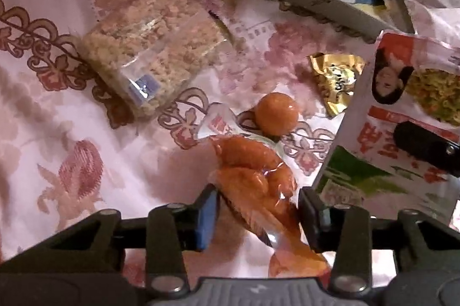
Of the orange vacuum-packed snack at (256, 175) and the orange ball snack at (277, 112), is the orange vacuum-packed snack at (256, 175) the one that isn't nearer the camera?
no
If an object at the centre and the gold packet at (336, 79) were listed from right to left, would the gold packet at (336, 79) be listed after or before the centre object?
before
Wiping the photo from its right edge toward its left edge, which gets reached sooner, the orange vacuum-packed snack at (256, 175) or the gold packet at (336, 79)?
the gold packet
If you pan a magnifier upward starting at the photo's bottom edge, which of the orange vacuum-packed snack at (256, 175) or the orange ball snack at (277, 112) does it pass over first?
the orange vacuum-packed snack
